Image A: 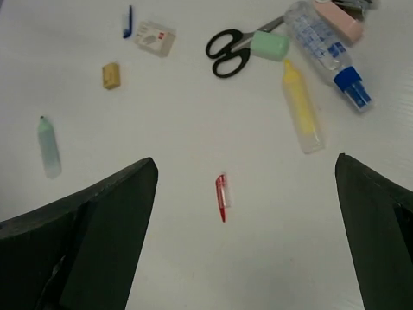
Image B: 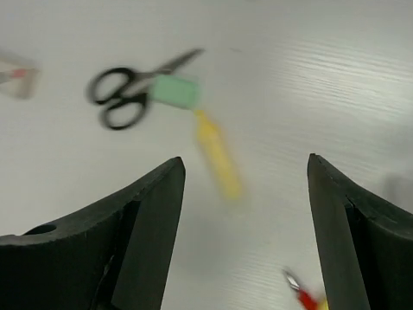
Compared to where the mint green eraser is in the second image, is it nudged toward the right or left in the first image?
Right
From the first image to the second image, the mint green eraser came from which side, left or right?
Right
